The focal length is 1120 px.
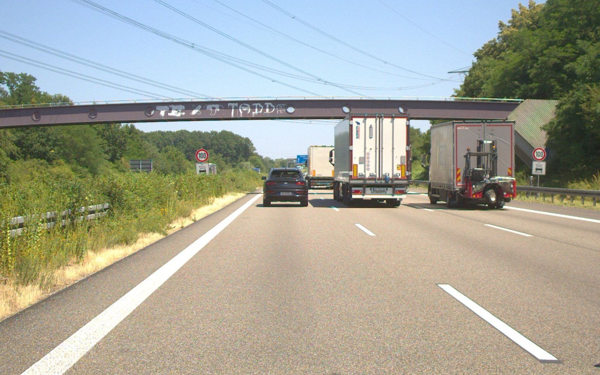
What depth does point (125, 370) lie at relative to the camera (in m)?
8.51

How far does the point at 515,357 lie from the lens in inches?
357

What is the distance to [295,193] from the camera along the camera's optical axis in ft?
155

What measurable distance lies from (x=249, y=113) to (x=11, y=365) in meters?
71.2

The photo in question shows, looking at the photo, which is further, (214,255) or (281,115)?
(281,115)

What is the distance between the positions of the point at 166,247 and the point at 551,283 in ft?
29.7

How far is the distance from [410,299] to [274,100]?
66671 mm

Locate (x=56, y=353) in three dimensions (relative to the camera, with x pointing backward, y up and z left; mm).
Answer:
(-9209, -1361, 2003)

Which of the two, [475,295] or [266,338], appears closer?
[266,338]

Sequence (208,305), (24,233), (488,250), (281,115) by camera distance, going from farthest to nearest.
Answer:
1. (281,115)
2. (488,250)
3. (24,233)
4. (208,305)

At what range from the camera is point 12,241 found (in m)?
14.2

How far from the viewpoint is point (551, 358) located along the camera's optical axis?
910cm

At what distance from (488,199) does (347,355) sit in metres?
36.5

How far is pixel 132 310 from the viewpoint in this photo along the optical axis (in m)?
12.1

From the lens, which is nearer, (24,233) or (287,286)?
(287,286)

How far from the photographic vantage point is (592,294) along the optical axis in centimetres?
1394

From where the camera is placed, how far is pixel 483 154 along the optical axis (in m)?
45.3

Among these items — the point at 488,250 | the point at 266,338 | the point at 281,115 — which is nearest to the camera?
the point at 266,338

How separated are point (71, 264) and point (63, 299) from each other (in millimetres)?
3641

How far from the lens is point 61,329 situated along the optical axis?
10.6 m

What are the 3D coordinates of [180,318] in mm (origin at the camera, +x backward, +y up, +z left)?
(-11459, -1338, 1223)

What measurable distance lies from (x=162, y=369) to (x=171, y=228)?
60.5ft

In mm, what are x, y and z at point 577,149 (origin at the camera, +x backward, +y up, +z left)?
(-71590, 2393, -17774)
